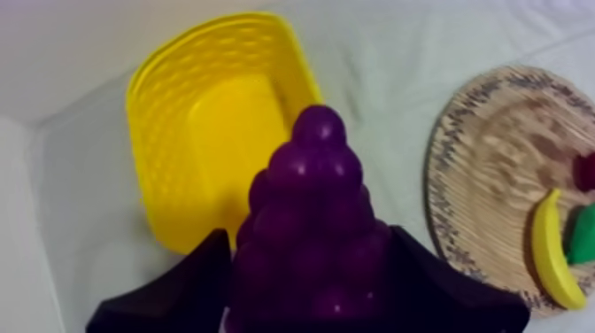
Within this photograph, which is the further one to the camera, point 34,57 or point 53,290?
point 53,290

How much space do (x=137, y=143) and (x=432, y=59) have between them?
37.2cm

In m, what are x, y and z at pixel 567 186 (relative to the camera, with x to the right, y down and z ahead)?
(0.358, 0.023, 0.348)

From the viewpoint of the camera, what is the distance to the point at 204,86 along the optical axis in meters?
0.427

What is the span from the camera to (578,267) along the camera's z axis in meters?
0.318

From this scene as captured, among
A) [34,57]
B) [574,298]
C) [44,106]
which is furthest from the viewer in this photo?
[44,106]

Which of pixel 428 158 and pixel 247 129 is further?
pixel 247 129

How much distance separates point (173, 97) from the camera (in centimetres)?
40.3

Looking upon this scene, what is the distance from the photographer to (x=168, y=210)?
0.322 meters

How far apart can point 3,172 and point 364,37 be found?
0.590 metres

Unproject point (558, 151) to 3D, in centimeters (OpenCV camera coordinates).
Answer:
(34.8, -2.3, 35.9)

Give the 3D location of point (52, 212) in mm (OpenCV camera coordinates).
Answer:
(-393, 69, 444)

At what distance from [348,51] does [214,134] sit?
0.670 ft

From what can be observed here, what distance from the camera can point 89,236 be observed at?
0.427 m

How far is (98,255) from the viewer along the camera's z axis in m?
0.419

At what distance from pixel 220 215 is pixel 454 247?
0.275m

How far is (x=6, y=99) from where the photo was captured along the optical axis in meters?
0.390

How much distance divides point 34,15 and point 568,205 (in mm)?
724

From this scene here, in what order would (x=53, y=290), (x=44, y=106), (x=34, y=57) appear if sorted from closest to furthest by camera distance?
(x=34, y=57) < (x=53, y=290) < (x=44, y=106)

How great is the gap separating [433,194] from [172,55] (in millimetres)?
335

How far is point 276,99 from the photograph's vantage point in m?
0.424

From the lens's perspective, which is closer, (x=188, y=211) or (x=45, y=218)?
(x=188, y=211)

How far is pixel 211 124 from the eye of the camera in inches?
16.94
